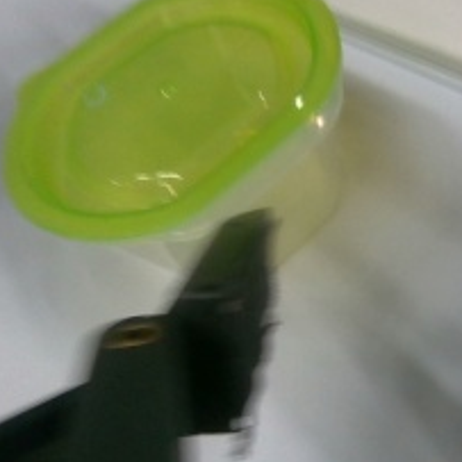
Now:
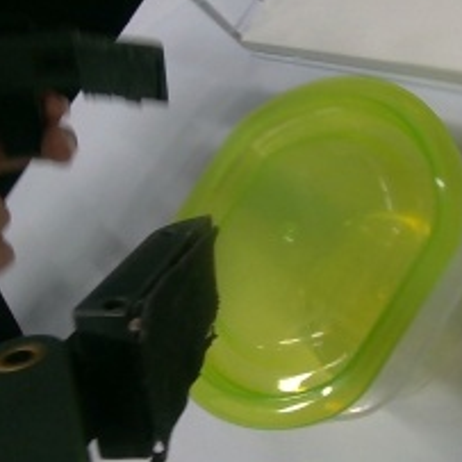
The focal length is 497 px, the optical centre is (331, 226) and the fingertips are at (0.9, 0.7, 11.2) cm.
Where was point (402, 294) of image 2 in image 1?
[239, 154]
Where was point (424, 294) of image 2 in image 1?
[256, 160]
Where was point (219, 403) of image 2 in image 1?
[28, 202]
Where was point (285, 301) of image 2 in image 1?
[141, 141]
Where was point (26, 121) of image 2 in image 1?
out of view
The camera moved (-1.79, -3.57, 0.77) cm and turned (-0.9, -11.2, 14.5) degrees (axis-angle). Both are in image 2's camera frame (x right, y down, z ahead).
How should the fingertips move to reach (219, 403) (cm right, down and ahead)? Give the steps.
In image 1: (28, 202)
Lens distortion: small
Corrected for the turn = (28, 202) rotated by (0.9, 11.2, -14.5) degrees = (150, 255)
Shift in y = 255 - 403 = -148 px
Pixels from centre = 255 - 226 = 29 px
Depth = (focal length * move down - pixels from centre * move ahead) / shift = (497 * (-3.57) - 29 * 0.77) / (-148) = (-1774.29 - 22.33) / (-148) = -1796.62 / (-148) = 12.1 cm
Right of the camera = (x - centre x) * depth / focal length = (219 - 331) * 12.1 / 497 = -2.7 cm
Down from the camera = (y - centre y) * depth / focal length = (403 - 226) * 12.1 / 497 = 4.3 cm
From the fingertips = (right, down, depth) - fingertips = (-2.7, 4.3, 12.1) - (0.9, 0.7, 11.2) = (-3.6, 3.6, 0.9) cm
If I closed now, would that point be between the fingertips? no
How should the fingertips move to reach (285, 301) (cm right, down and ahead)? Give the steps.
In image 1: (141, 141)
Lens distortion: small
Corrected for the turn = (141, 141) rotated by (0.9, 11.2, -14.5) degrees = (230, 174)
Shift in y = 174 - 301 = -127 px
Pixels from centre = 174 - 226 = -52 px
Depth = (focal length * move down - pixels from centre * move ahead) / shift = (497 * (-3.57) - (-52) * 0.77) / (-127) = (-1774.29 - (-40.04)) / (-127) = -1734.25 / (-127) = 13.7 cm
Right of the camera = (x - centre x) * depth / focal length = (285 - 331) * 13.7 / 497 = -1.3 cm
Down from the camera = (y - centre y) * depth / focal length = (301 - 226) * 13.7 / 497 = 2.1 cm
From the fingertips = (right, down, depth) - fingertips = (-1.3, 2.1, 13.7) - (0.9, 0.7, 11.2) = (-2.2, 1.4, 2.5) cm
If I closed now, would that point be between the fingertips? no
